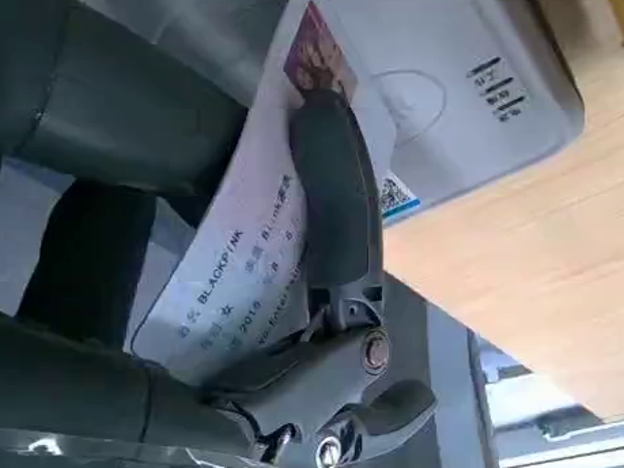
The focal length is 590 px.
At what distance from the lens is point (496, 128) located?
0.161 metres

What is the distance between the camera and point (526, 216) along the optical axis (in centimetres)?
24.6

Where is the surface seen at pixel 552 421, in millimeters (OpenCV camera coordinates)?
(1268, 985, 3024)

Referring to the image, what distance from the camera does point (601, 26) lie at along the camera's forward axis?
0.165 metres

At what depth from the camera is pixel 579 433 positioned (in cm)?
296.5

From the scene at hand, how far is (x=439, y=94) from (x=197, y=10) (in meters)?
0.063

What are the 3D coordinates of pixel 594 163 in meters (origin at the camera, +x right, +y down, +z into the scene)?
(0.107, -0.026, 0.217)

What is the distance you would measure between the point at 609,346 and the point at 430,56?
11.96 inches

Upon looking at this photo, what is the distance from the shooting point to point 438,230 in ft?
0.833

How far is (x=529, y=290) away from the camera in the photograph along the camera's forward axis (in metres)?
0.301

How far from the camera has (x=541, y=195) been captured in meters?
0.234

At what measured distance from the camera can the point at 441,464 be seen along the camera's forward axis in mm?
1109

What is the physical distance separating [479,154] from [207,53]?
81 mm

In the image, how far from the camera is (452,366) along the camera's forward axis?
4.305ft

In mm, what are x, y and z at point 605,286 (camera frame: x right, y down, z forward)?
(154, 28, 302)
